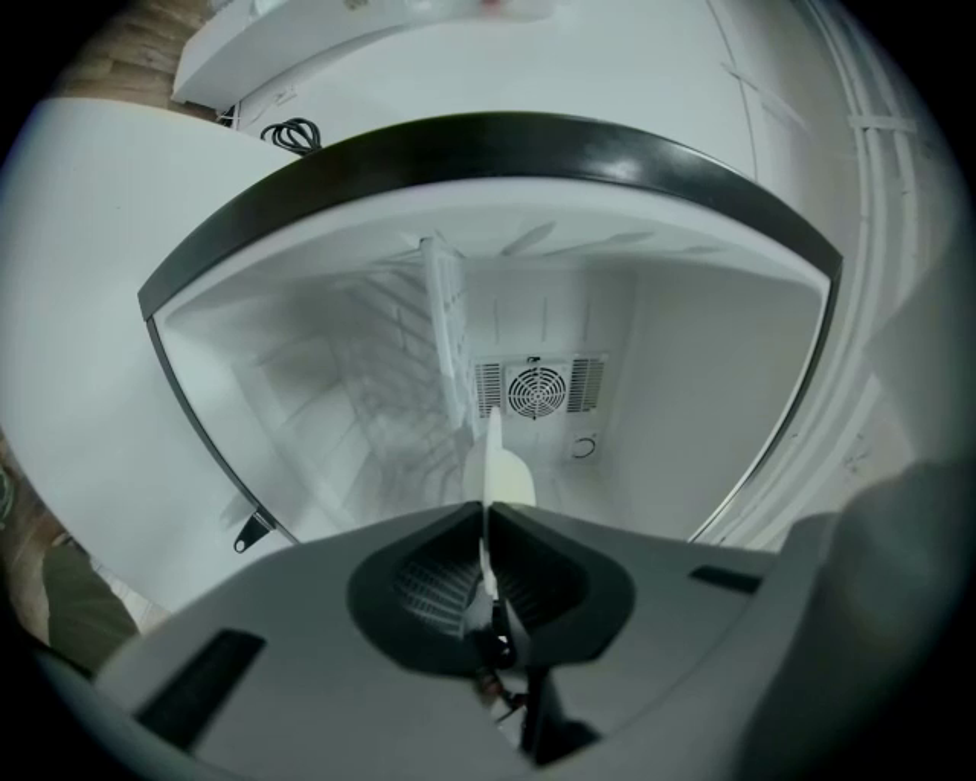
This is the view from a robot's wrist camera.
Could you tell me the width of the fan grille at 537,391? I need it in millimeters. Reply in plain English. Roughly 80 mm.
From the camera, how far is the fan grille at 537,391? I need it in millimeters. Reply in plain English. I'd estimate 309 mm.
